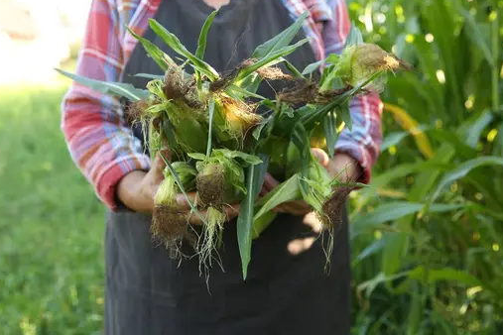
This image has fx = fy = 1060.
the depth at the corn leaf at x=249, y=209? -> 153 cm
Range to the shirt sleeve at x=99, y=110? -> 180 cm
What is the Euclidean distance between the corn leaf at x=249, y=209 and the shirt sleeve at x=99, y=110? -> 40 cm
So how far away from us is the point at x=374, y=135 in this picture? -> 188 cm
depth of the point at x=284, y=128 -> 161 cm
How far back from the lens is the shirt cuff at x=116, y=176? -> 175 cm
